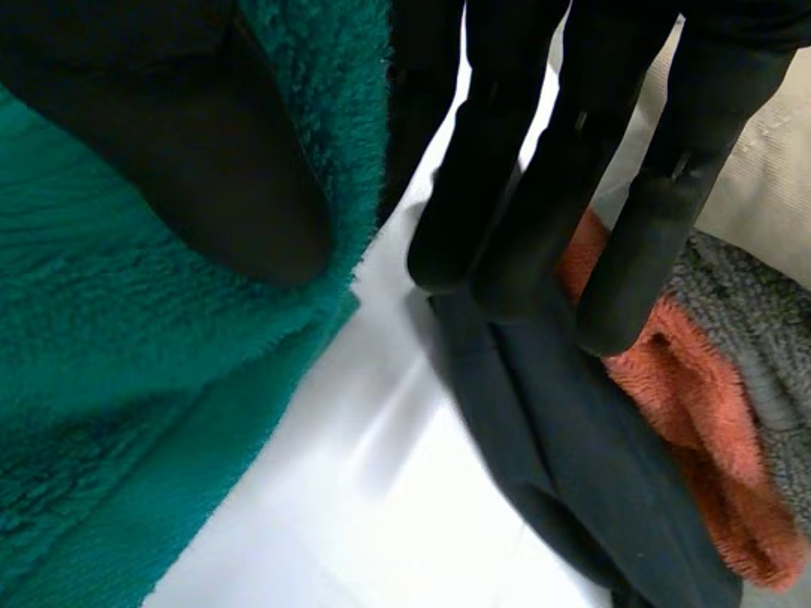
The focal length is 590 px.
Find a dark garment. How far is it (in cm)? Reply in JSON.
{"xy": [574, 456], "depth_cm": 21.3}
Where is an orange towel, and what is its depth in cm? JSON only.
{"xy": [683, 386], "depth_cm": 20.4}
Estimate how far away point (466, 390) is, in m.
0.224
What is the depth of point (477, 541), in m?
0.211
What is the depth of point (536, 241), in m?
0.126
